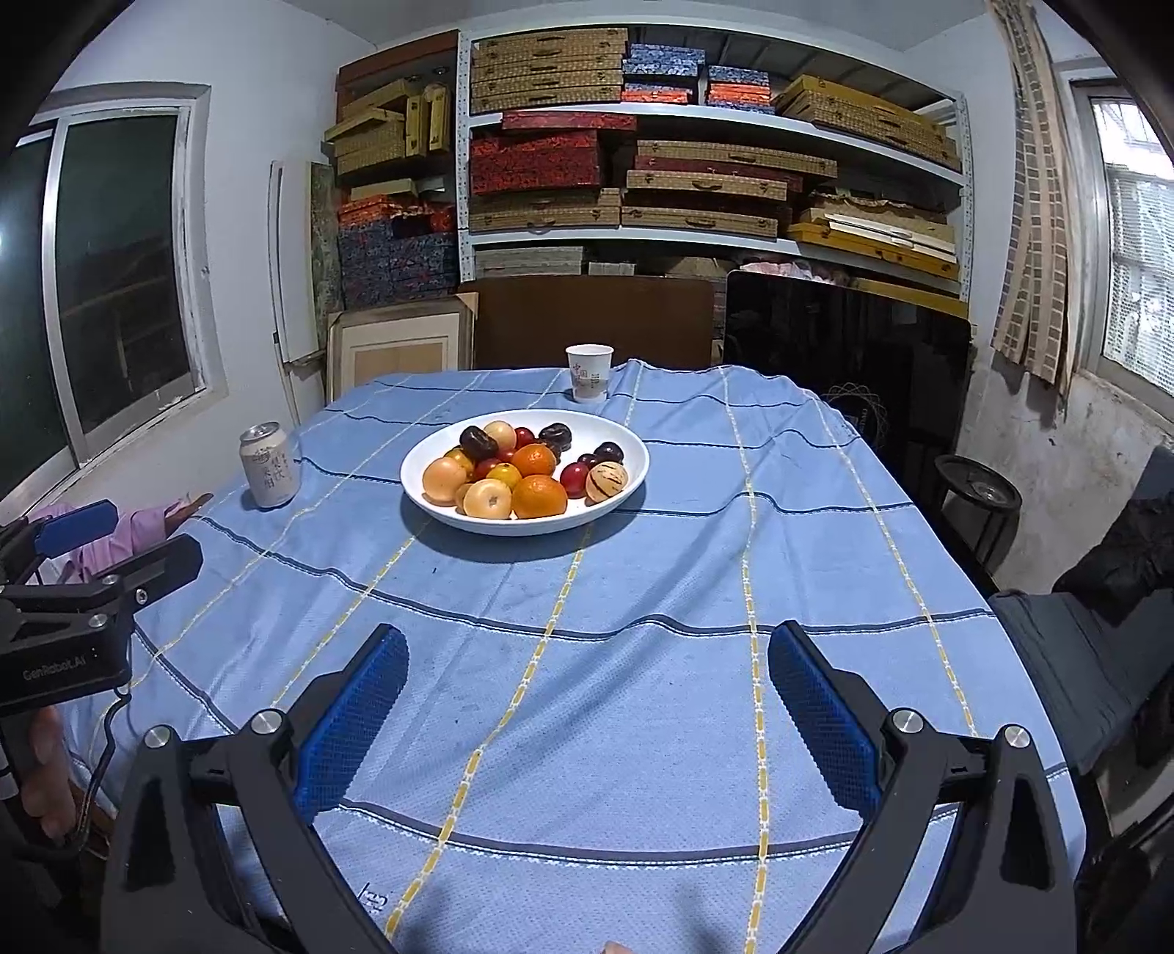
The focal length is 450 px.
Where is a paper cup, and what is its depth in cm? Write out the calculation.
Pixel: (588, 362)
Endpoints: (589, 344), (589, 402)
Apparent size = 402 - 344 = 58 px
Physical size ~ 9.1 cm
Depth = focal length * physical size / apparent size = 450 * 9.1 / 58 = 70.6 cm
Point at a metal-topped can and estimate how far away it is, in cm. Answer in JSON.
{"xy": [271, 465], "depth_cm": 41.8}
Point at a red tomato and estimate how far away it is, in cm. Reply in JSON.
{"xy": [577, 475], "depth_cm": 43.3}
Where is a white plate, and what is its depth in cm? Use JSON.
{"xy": [588, 432], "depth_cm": 54.0}
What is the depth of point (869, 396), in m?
1.32
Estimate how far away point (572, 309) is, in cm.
143.9
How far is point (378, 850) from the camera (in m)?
0.16
